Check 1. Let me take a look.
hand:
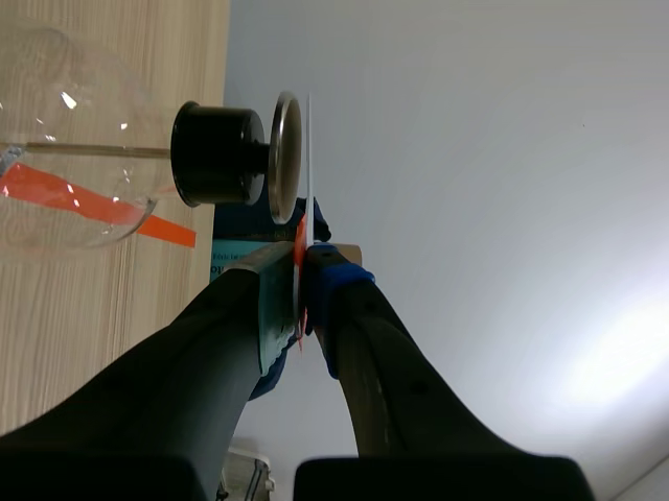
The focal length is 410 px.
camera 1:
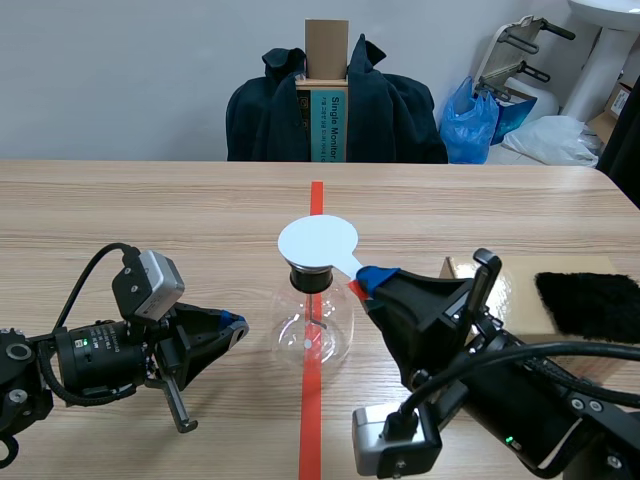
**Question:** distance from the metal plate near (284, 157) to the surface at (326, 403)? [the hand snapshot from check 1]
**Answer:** 169.7 cm.

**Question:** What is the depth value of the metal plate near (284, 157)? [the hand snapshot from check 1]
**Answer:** 14.5 cm.

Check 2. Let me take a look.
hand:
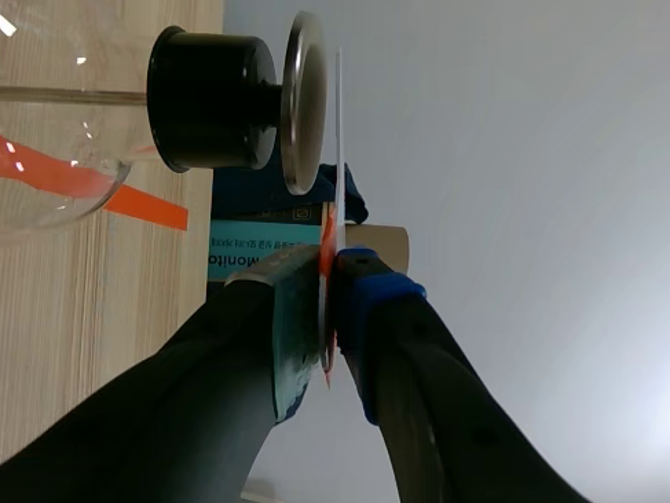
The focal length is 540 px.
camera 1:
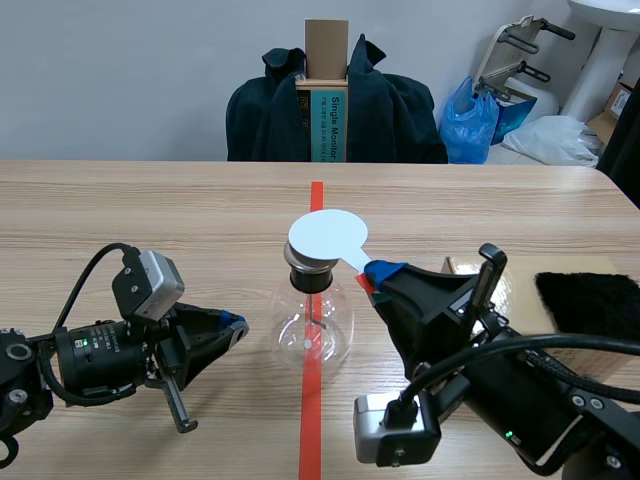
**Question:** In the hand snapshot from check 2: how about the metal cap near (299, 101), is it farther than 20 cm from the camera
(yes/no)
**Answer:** No.

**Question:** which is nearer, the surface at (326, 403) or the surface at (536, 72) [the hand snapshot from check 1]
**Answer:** The surface at (536, 72).

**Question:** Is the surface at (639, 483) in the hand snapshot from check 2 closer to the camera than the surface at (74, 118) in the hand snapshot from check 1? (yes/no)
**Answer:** No.

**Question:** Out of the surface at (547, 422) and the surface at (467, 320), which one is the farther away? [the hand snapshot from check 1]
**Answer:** The surface at (547, 422).

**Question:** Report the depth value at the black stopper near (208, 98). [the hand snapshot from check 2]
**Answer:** 13.9 cm.

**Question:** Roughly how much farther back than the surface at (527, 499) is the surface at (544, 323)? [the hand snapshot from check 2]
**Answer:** 121.6 cm.

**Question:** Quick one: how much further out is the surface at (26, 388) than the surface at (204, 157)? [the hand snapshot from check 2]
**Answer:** 13.1 cm.

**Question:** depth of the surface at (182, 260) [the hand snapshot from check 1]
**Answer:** 43.8 cm.

